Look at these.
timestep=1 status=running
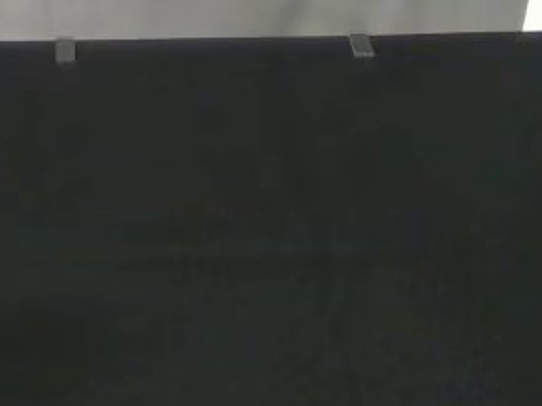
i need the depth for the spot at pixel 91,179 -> 0.882 metres.
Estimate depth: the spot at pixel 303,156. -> 0.928 metres.
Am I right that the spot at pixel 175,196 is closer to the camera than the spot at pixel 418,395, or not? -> No.
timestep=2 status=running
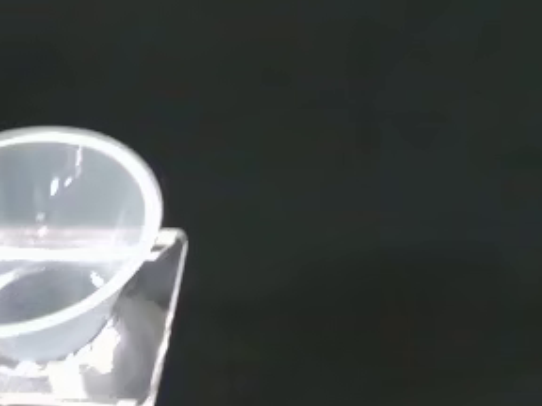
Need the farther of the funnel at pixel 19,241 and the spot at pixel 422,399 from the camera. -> The spot at pixel 422,399.
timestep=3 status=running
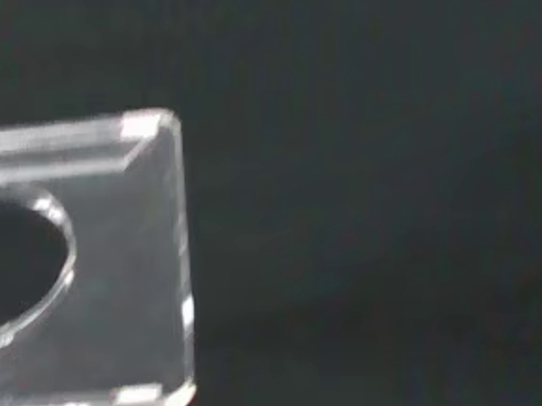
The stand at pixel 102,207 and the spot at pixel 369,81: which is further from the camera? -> The spot at pixel 369,81.
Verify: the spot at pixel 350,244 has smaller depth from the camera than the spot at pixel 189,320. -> No.
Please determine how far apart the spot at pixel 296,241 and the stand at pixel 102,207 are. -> 0.274 metres.
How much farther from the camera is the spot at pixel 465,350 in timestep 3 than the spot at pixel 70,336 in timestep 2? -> 0.090 metres.
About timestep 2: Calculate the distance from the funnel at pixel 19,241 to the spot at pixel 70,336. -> 0.053 metres.
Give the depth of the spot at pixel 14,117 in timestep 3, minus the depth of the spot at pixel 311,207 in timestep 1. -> -0.311 metres.
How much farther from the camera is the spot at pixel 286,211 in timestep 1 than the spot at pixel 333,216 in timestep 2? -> 0.217 metres.
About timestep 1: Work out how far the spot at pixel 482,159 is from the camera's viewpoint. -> 0.943 metres.
